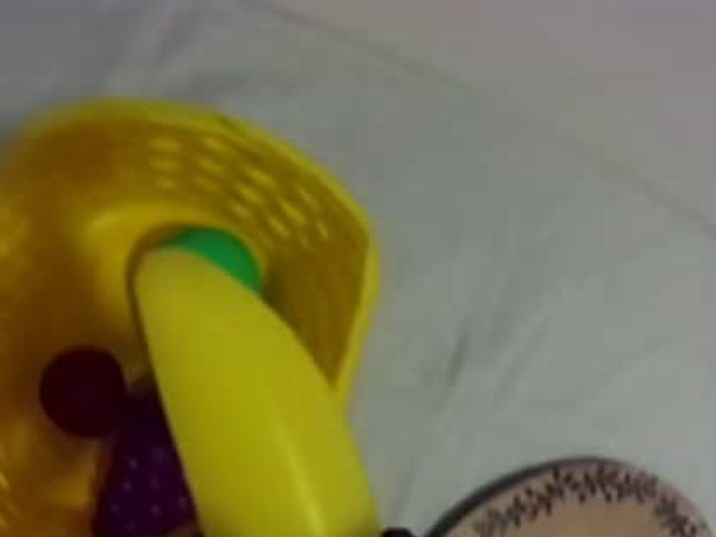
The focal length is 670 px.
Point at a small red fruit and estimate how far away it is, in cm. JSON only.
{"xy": [78, 387], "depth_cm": 36.1}
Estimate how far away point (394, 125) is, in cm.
46.0
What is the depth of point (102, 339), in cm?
37.8
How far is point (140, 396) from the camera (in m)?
0.362
